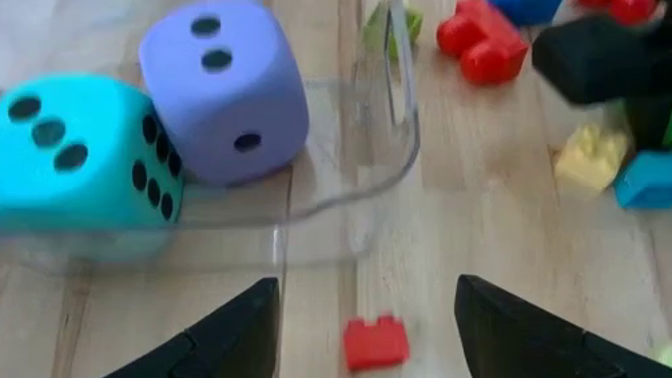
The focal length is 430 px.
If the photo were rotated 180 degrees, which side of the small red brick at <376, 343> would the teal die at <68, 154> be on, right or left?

right

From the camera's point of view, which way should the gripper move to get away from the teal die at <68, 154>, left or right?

right

